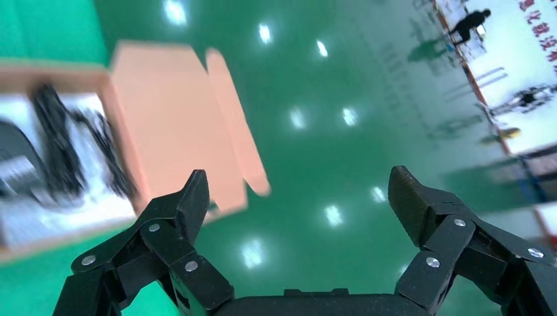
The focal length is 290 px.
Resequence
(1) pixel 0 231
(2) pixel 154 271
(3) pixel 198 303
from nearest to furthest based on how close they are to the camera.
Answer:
(3) pixel 198 303
(2) pixel 154 271
(1) pixel 0 231

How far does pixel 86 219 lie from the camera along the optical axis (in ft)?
1.29

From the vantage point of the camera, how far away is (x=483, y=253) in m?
0.09

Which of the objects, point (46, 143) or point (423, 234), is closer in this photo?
point (423, 234)

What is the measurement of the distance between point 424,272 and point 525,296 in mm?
31

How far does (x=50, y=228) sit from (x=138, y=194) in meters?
0.11

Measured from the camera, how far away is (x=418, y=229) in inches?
4.68

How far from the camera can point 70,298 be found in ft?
0.24

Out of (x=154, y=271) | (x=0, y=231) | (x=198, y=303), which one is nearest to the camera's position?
(x=198, y=303)

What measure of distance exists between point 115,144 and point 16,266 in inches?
7.68

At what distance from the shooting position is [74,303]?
0.07 m

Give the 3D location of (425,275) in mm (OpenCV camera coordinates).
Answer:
(39, 31, 76)

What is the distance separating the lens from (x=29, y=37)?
43.2 centimetres

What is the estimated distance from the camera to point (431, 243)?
8.8 cm

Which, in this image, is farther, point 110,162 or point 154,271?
point 110,162

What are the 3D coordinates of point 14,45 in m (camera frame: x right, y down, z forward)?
(-0.388, -0.168, 0.416)

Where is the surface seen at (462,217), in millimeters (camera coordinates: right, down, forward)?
(65, 20, 102)

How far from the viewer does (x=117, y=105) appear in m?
0.44

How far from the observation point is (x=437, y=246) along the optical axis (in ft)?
0.28

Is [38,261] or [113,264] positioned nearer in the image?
[113,264]

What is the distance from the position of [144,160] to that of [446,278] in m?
0.44

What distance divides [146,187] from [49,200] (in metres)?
0.12
